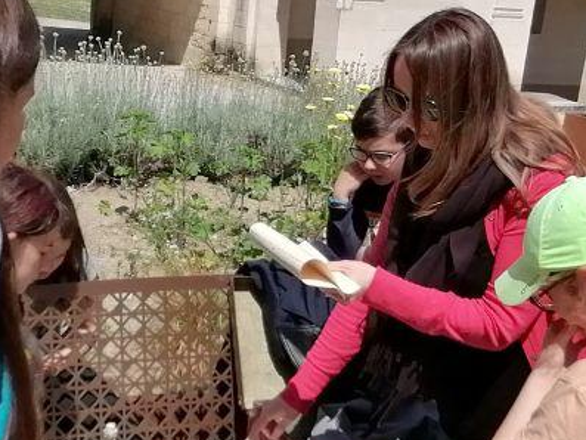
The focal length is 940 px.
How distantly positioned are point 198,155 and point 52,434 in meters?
4.24

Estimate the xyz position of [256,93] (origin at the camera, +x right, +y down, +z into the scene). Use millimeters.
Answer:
(-320, -1085, 8148)

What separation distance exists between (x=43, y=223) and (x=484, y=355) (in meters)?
1.08

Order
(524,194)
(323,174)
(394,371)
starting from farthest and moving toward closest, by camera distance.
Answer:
(323,174), (394,371), (524,194)

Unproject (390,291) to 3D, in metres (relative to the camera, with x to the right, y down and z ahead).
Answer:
(0.21, 0.16, 2.08)

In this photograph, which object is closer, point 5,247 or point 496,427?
point 5,247

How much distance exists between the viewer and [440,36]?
7.00ft

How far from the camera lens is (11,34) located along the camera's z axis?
1136 millimetres

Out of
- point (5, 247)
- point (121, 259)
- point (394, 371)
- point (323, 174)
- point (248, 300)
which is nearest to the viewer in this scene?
point (5, 247)

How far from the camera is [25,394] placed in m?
1.36

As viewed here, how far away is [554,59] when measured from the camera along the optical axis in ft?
61.7

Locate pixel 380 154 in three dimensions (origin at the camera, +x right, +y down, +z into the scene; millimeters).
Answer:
(278, -209, 3031)

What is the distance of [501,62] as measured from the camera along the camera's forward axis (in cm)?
216

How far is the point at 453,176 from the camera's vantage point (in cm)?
212

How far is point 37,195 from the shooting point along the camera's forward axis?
2.24 meters

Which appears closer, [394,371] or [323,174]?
[394,371]

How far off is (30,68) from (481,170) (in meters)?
1.20

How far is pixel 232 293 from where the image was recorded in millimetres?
2804

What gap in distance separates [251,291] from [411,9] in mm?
11927

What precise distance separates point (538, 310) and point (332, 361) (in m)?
0.57

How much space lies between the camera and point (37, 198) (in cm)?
223

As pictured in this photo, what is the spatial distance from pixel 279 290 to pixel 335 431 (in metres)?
0.50

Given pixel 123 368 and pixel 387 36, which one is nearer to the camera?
pixel 123 368
